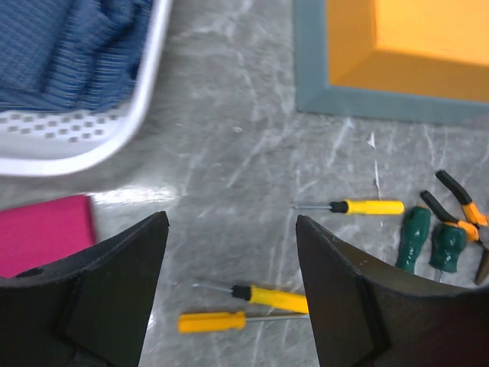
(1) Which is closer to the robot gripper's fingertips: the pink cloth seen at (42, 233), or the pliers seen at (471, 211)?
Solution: The pink cloth.
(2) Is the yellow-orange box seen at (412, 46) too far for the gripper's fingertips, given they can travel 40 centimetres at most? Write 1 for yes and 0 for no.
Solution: 0
